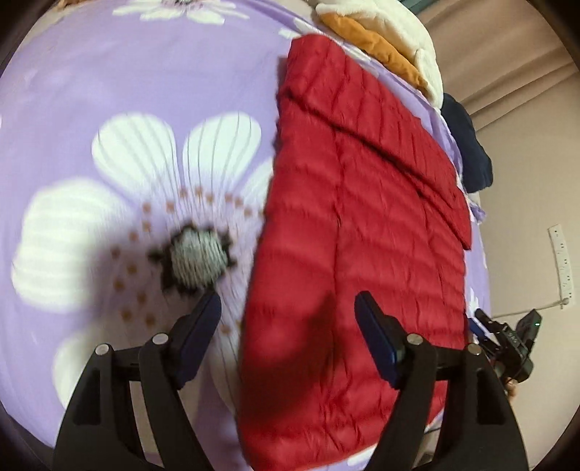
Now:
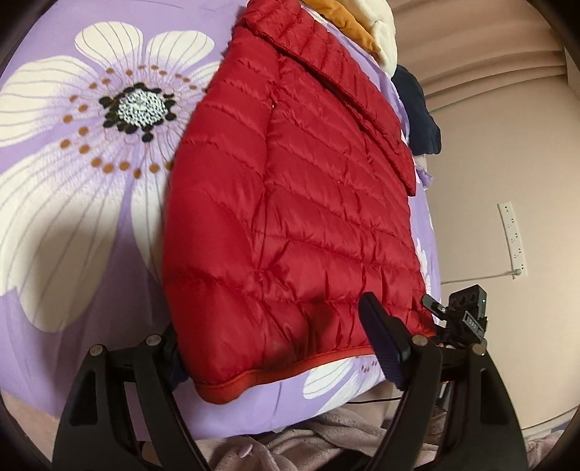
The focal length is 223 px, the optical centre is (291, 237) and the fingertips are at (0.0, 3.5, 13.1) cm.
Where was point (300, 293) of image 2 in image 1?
[356, 413]
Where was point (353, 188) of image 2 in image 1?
[414, 292]
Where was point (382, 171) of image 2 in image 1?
[441, 241]
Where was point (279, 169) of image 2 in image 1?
[347, 309]
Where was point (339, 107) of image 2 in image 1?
[400, 184]
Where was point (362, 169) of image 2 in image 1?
[424, 263]
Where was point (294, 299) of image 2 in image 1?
[350, 419]
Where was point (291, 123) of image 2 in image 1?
[358, 240]
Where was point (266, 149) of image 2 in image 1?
[335, 288]
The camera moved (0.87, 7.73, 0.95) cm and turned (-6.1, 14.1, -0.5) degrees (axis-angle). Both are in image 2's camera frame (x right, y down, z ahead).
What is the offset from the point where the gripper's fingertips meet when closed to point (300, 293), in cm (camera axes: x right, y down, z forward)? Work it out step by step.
Same point in image 1: (356, 413)
Lens distortion: too large to triangulate
Estimated depth ≈ 12.1 cm
Right of the camera = (x - centre x) × depth / focal length = (300 - 291) × 12.1 / 223 = 0.5 cm
Down from the camera = (y - centre y) × depth / focal length = (293 - 237) × 12.1 / 223 = 3.0 cm
Offset = (right, down, depth) - fingertips = (0.5, 3.0, 12.1) - (0.0, 3.5, 13.1) = (0.5, -0.5, -1.0) cm
Between the fingers? yes
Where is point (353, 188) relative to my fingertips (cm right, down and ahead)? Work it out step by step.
Same point in image 1: (414, 292)
Lens distortion: too large to triangulate
Estimated depth ≈ 19.6 cm
Right of the camera ≈ 5.7 cm
Down from the camera ≈ -4.4 cm
Offset = (right, down, depth) - fingertips = (5.7, -4.4, 19.6) - (0.0, 3.5, 13.1) = (5.7, -7.9, 6.5) cm
Between the fingers? no
